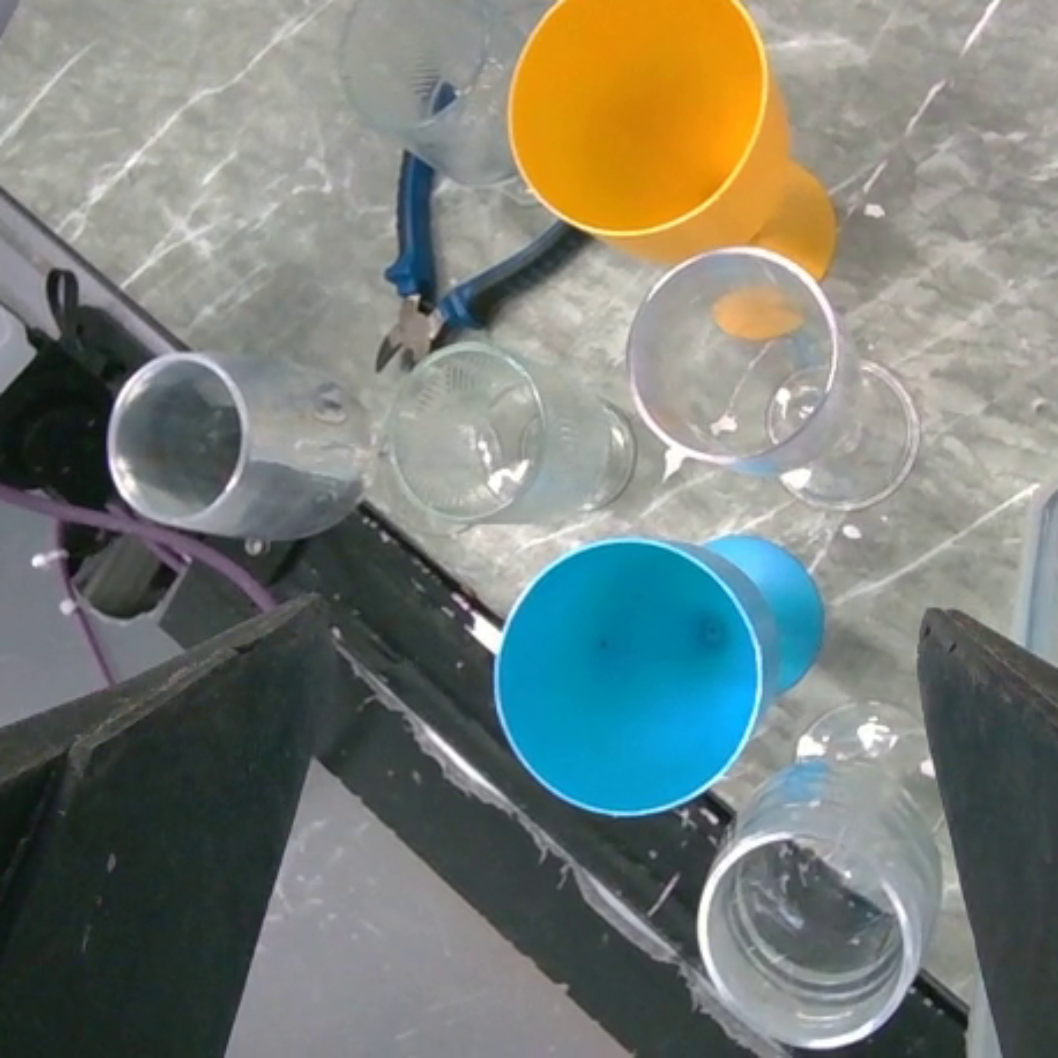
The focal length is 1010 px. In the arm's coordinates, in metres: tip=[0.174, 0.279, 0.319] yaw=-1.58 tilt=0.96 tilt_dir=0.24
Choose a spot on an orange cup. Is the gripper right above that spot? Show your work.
Orange cup: pixel (650, 121)
Where the gripper would land: (882, 574)
Gap right in the picture ≈ -0.068 m
Gap up in the picture ≈ 0.166 m
Picture right, in the arm's axes = (cos(yaw), sin(yaw)) = (cos(-1.58), sin(-1.58)) = (-0.009, -1.000)
Picture up, in the arm's axes = (-sin(yaw), cos(yaw)) = (1.000, -0.009)
Move = gap right · picture right + gap up · picture up = -0.068 · (-0.009, -1.000) + 0.166 · (1.000, -0.009) = (0.167, 0.067) m
New position = tip + move = (0.174, 0.279) + (0.167, 0.067) = (0.341, 0.346) m
Length of the move = √(0.167² + 0.067²) = 0.180 m
Lined up (within 0.02 m)? 0.180 ≥ 0.02, so no
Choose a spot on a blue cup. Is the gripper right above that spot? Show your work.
Blue cup: pixel (664, 631)
Where the gripper would land: (882, 574)
Gap right in the picture ≈ -0.074 m
Gap up in the picture ≈ -0.021 m
Picture right, in the arm's axes = (cos(yaw), sin(yaw)) = (cos(-1.58), sin(-1.58)) = (-0.009, -1.000)
Picture up, in the arm's axes = (-sin(yaw), cos(yaw)) = (1.000, -0.009)
Move = gap right · picture right + gap up · picture up = -0.074 · (-0.009, -1.000) + (-0.021) · (1.000, -0.009) = (-0.020, 0.074) m
New position = tip + move = (0.174, 0.279) + (-0.020, 0.074) = (0.154, 0.353) m
Length of the move = √((-0.020)² + 0.074²) = 0.077 m
Lined up (within 0.02 m)? 0.077 ≥ 0.02, so no
